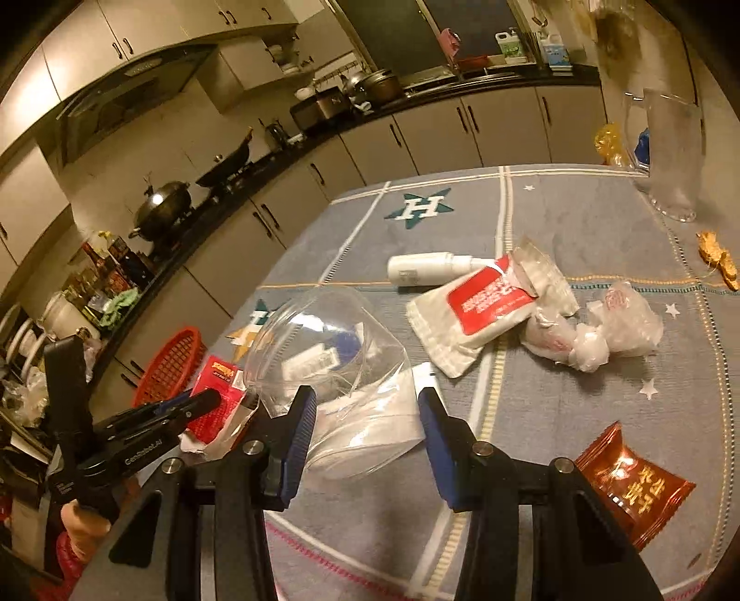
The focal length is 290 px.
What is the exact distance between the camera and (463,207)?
330 mm

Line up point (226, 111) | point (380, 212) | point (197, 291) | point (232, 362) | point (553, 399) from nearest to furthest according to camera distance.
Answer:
point (553, 399) → point (232, 362) → point (380, 212) → point (197, 291) → point (226, 111)

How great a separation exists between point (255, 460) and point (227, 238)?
1.050m

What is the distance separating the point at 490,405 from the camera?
0.165 m

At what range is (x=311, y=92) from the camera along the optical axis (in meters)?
1.245

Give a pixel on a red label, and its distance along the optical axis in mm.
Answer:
(481,310), 187 mm

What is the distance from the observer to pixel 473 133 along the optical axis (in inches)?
42.34

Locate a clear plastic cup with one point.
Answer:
(324, 365)

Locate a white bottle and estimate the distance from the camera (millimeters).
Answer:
[426, 271], 243 millimeters

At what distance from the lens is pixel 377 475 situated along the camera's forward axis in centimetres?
16.4

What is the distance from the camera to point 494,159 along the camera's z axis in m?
1.133

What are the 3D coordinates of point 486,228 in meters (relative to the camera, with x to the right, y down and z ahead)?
(0.136, -0.102, 0.285)

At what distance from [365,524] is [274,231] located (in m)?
1.161

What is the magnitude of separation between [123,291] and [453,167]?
5.202ft

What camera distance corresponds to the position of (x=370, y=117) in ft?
4.028

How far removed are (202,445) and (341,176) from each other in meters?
1.514

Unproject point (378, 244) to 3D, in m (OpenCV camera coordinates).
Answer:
(0.017, -0.095, 0.349)

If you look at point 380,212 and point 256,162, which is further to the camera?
point 256,162

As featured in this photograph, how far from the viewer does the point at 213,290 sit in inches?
35.93

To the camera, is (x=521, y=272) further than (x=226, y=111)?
No

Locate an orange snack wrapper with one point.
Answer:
(634, 490)
